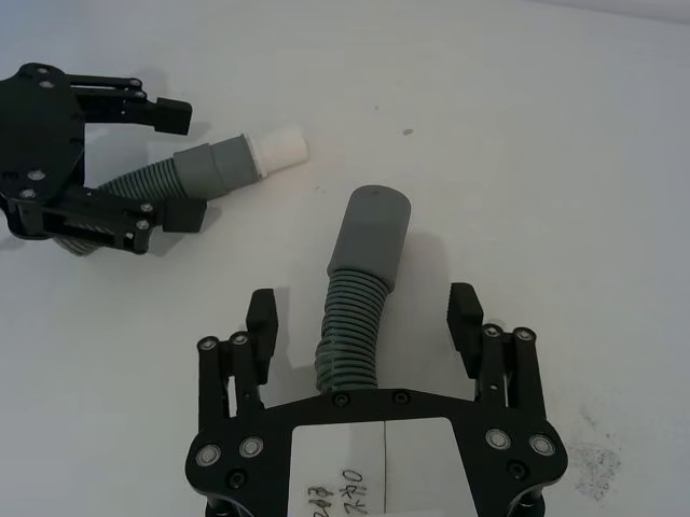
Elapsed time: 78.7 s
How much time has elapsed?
78.7 s
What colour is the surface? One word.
White
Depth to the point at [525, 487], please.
96 mm.
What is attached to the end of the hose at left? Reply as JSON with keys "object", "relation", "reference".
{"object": "white fitting", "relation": "on the end of", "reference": "left grey hose"}
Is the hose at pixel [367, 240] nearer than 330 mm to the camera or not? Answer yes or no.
Yes.
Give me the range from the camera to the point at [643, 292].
160 mm.
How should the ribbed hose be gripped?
Gently, by its smooth end
